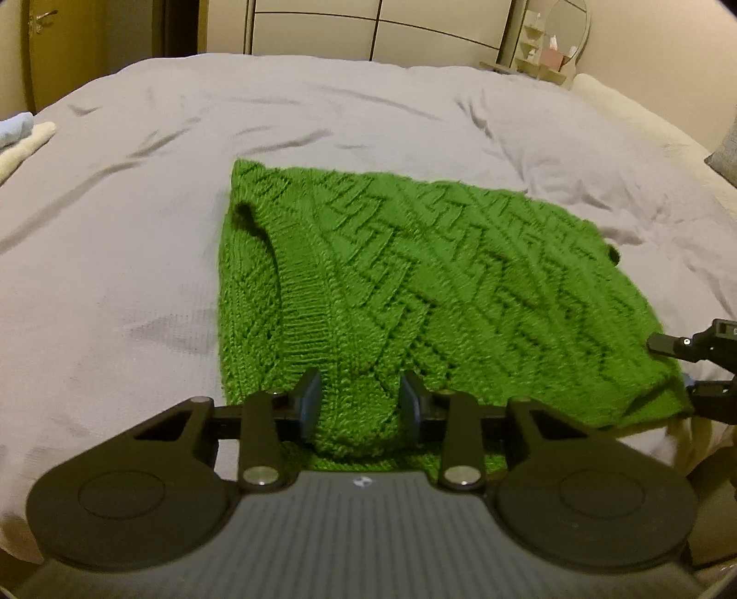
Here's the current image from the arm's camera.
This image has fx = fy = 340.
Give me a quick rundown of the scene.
A folded green knit item lies on a bed with a rumpled pale sheet. The dark gripper is in the foreground, and part of another dark mechanical device shows at the right edge. Pale panels, a door and a mirror with small shelves are in the background.
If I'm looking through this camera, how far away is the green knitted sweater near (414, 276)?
around 20.8 cm
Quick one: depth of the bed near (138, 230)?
around 23.7 cm
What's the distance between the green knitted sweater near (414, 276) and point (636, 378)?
around 17.9 cm
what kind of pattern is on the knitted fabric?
Raised zigzag, cable-like knit
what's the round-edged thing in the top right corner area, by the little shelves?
A mirror
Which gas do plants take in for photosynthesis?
Carbon dioxide
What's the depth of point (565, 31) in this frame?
around 126.2 cm
